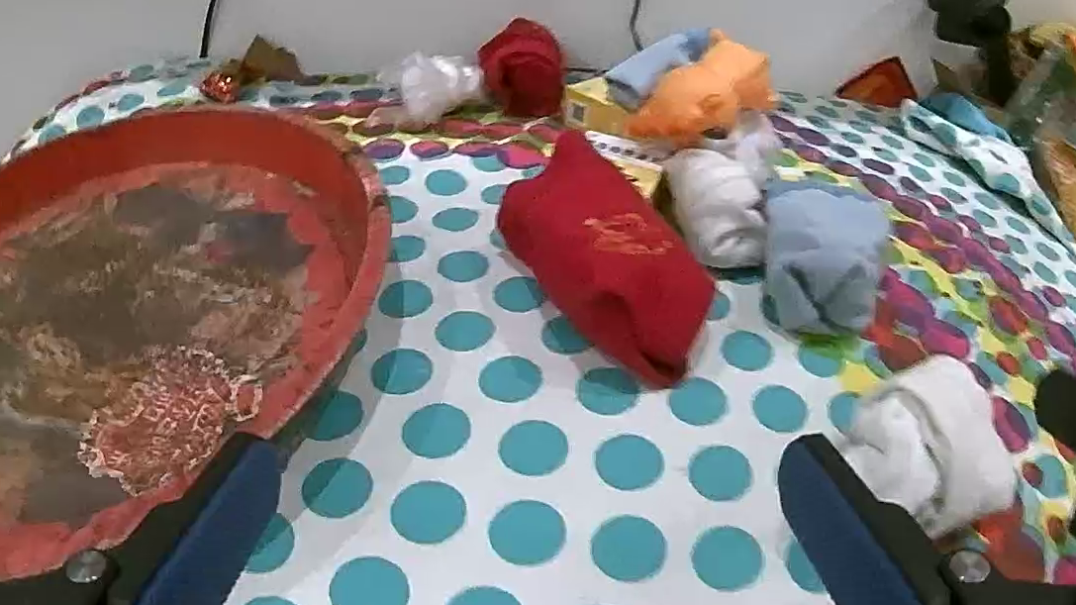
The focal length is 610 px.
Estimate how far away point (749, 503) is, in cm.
19.2
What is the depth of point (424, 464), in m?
0.20
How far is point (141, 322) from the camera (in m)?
0.24
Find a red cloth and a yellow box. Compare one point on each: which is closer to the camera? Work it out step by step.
Red cloth: at (600, 252), depth ≈ 22.1 cm
Yellow box: at (589, 108), depth ≈ 40.1 cm
Depths: 22.1 < 40.1
Answer: red cloth
